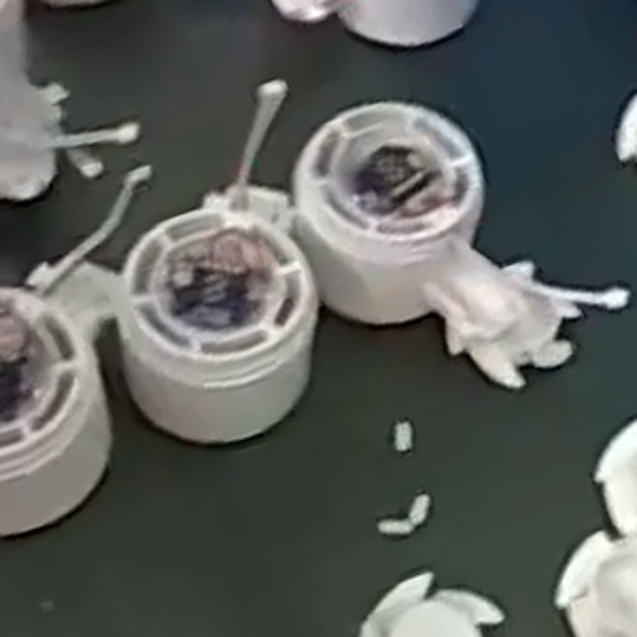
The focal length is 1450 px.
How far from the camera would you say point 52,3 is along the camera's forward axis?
0.546 meters

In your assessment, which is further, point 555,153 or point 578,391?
point 555,153

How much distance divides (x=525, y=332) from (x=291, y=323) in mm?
87

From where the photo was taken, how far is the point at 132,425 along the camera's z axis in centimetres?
45.5

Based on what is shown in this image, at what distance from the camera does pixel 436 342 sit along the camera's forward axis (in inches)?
19.10

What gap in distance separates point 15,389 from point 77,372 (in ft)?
0.059

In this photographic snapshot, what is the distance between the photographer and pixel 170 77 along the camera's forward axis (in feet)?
1.921

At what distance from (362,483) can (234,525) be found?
42 millimetres

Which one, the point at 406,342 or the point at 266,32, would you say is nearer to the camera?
the point at 406,342

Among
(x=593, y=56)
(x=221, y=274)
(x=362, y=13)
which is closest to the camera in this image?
(x=221, y=274)

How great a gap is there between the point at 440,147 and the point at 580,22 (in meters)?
0.186

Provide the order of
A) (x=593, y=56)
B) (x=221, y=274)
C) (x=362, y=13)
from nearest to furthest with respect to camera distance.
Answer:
(x=221, y=274) < (x=362, y=13) < (x=593, y=56)

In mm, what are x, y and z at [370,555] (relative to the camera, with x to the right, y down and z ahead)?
(16, 72, 446)

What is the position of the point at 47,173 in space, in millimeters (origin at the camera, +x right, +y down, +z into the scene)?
(-90, -49, 485)

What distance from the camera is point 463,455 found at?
0.465 m

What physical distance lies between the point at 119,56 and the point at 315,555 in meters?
0.232

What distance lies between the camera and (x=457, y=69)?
2.091 feet

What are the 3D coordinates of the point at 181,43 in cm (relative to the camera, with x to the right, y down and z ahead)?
(-5.4, -10.9, 57.3)

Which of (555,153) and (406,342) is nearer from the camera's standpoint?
(406,342)

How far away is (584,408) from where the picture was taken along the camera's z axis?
18.57 inches

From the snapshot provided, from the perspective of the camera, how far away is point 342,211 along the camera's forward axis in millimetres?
447

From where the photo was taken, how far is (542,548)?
0.448 meters

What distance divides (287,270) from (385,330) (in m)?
0.059
